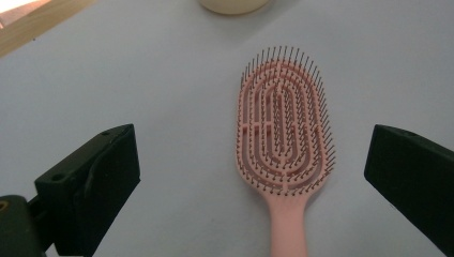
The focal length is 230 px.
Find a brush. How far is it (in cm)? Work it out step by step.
Position in the image: (284, 129)
Opposite edges: (237, 151), (334, 151)
Apparent size = 334 − 237 = 97 px
Physical size ≈ 8.0 cm
Distance from the camera = focal length × physical size ÷ apparent size = 230 × 8.0 ÷ 97 = 19.0 cm
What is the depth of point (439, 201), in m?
0.068
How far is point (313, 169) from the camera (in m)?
0.169
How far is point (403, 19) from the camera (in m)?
0.244
